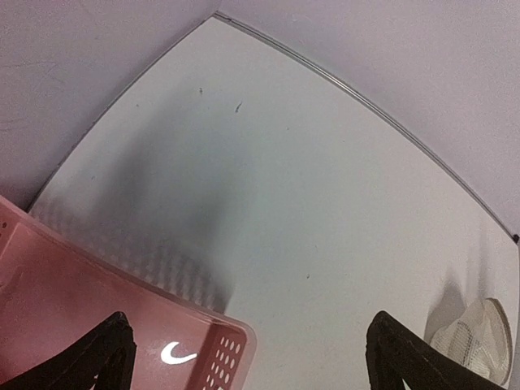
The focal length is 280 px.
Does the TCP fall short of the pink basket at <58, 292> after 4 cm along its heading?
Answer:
yes
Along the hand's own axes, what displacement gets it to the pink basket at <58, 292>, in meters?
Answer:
left: 0.207 m, then down: 0.111 m, then forward: 0.103 m
